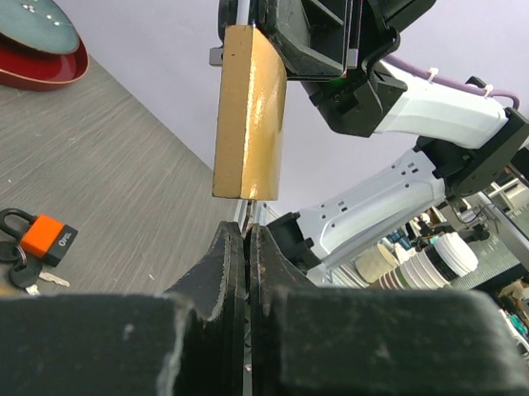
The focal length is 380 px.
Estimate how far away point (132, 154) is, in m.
0.605
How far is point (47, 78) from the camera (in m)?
0.548
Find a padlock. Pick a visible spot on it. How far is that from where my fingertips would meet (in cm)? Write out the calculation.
Where the fingertips would meet: at (246, 231), depth ≈ 14.9 cm
Padlock: at (47, 240), depth ≈ 36.7 cm
Forward = object depth − fingertip depth = 36.7 − 14.9 = 21.8 cm
Right of the fingertips ≈ -20.2 cm
Down from the fingertips ≈ 3.6 cm
Total distance = √(forward² + right² + down²) = √(21.8² + (-20.2)² + 3.6²) = 29.9 cm
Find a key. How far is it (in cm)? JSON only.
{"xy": [4, 250], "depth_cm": 34.4}
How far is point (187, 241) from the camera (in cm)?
57.4
